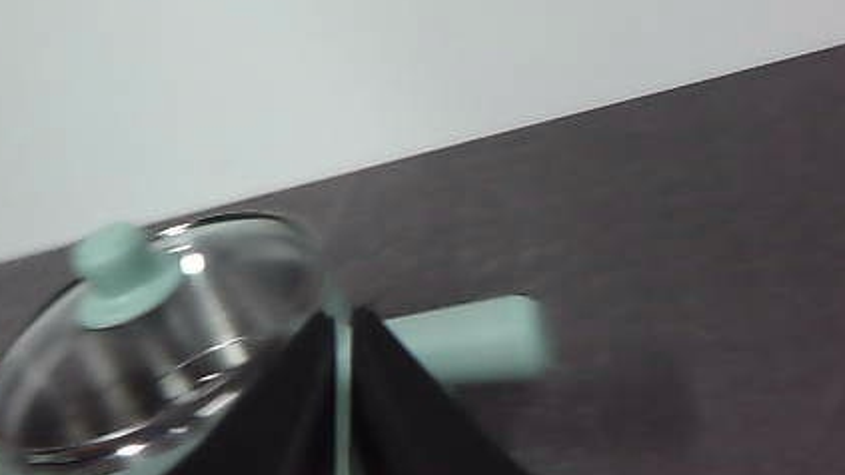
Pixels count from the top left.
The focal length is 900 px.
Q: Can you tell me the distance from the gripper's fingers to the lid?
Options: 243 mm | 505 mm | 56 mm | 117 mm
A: 243 mm
